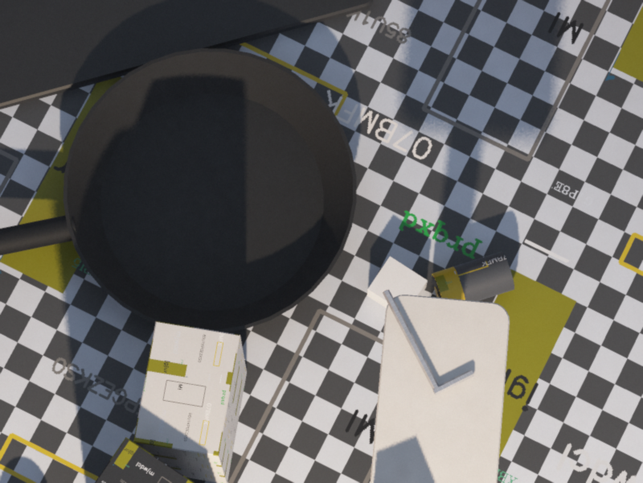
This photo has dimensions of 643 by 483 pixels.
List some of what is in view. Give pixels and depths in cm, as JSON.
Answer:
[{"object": "hex key", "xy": [419, 352], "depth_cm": 174.9}, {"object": "battery", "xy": [475, 278], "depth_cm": 199.0}]

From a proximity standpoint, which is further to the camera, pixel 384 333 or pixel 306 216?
pixel 306 216

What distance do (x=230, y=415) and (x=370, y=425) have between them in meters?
0.158

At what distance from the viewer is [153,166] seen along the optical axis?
6.696ft

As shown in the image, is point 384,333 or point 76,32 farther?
point 76,32

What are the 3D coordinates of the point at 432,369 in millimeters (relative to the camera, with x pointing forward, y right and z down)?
(1751, 79, 91)

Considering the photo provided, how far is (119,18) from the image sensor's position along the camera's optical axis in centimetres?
206.1

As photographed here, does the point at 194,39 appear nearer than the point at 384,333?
No

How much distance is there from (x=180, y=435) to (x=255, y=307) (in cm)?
20.4

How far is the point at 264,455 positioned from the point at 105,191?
0.258m

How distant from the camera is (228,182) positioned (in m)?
2.038

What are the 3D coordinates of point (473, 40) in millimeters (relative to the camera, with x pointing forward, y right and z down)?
(2069, 129, -170)

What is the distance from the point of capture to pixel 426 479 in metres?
1.734

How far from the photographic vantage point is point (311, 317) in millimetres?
2016

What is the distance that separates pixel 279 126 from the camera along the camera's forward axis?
2048 mm

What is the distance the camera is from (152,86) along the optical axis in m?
2.034

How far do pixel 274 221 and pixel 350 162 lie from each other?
85mm

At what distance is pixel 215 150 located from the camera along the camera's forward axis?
204.4 centimetres
